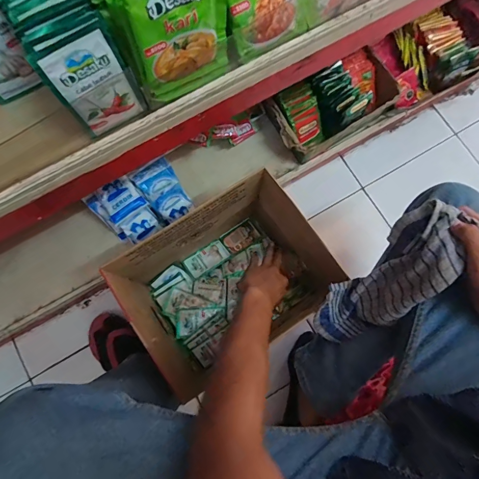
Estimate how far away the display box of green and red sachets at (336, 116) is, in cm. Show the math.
Endpoints: (279, 135), (389, 72)
True size ~ 28.9 cm
Size in the image = sqrt((389 - 279)**2 + (135 - 72)**2) = 127 px
Focal length ~ 340 px
Depth = focal length * true size / size in the image = 340 * 28.9 / 127 = 77.4 cm
